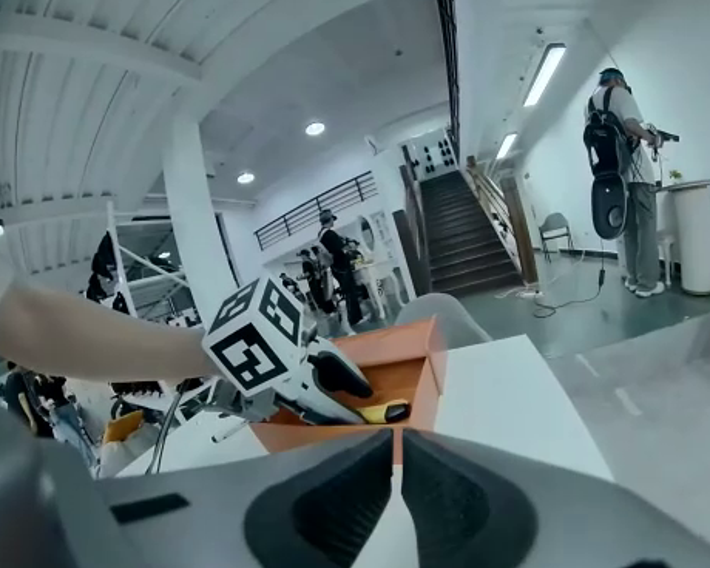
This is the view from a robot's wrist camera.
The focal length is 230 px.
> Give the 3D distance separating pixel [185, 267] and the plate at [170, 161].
No plate in view, so I can't say.
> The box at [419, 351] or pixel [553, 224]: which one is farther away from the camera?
Pixel [553, 224] is deeper.
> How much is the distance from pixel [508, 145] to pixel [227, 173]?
It's about 800 centimetres.
